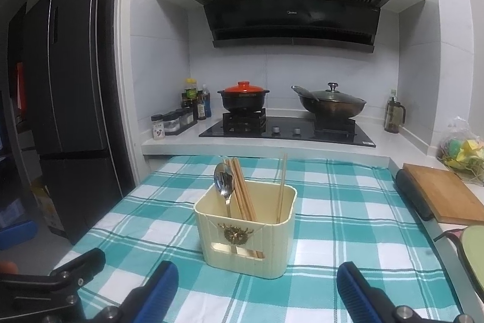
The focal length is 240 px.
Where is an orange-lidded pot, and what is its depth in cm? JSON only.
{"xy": [243, 97], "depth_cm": 101.3}
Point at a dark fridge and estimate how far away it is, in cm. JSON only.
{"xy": [64, 97], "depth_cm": 83.6}
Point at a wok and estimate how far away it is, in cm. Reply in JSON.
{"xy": [332, 104], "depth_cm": 89.9}
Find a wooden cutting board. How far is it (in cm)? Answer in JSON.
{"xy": [447, 197], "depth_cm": 47.3}
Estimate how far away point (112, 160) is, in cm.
94.3
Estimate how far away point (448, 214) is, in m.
0.41
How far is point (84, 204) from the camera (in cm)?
115.8
